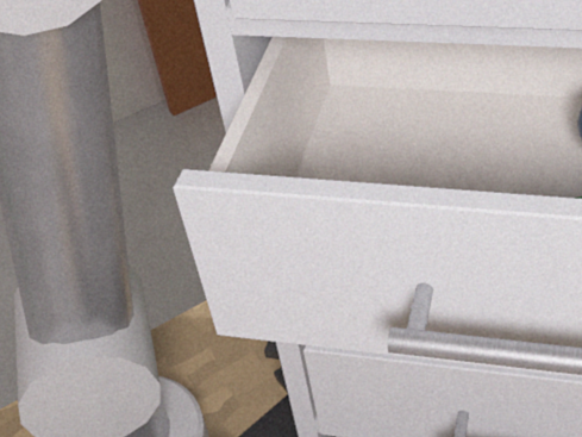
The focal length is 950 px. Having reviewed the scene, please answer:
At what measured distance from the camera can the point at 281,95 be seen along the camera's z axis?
0.521 m

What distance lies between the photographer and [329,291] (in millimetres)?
438

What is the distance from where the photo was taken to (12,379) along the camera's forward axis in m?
2.171

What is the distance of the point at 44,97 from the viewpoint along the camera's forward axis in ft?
1.883

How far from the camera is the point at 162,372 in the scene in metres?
0.964

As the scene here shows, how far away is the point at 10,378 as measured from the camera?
2175 mm
